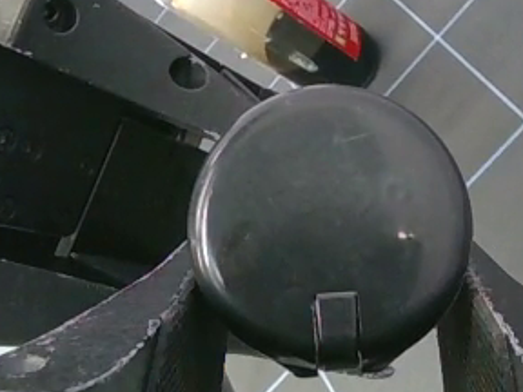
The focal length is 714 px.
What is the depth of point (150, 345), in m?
0.081
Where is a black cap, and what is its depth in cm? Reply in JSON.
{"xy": [329, 229], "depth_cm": 9.9}
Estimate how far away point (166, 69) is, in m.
0.170
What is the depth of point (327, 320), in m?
0.096
